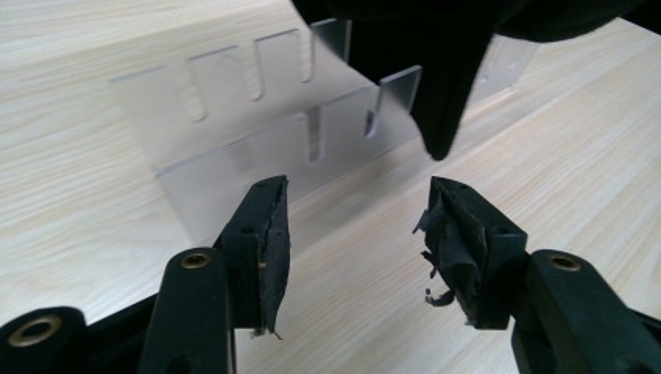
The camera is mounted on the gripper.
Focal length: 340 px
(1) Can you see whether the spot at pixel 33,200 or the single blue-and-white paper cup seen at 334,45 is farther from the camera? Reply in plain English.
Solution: The camera can't see the single blue-and-white paper cup from here.
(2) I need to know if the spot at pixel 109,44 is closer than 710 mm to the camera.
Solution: yes
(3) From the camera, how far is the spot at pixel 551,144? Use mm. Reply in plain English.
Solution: It's roughly 261 mm from the lens.
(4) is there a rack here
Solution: yes
